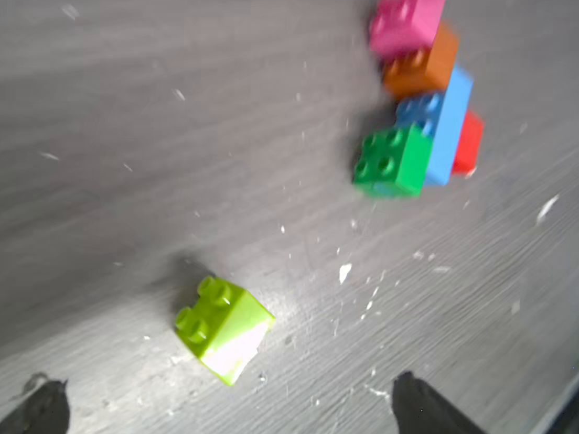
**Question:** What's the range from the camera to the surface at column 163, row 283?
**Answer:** 15.1 cm.

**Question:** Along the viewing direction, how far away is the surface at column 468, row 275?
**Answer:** Roughly 28.5 cm.

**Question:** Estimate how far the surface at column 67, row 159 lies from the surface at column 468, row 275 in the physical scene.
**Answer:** About 27.3 cm apart.

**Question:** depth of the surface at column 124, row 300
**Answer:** I'd estimate 14.1 cm.

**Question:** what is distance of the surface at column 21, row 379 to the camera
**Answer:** Roughly 11.9 cm from the viewpoint.

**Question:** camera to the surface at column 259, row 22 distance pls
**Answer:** About 17.9 cm.

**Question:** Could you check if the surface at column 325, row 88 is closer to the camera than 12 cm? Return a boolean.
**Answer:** false

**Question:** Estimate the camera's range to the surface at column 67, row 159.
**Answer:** I'd say 12.7 cm.

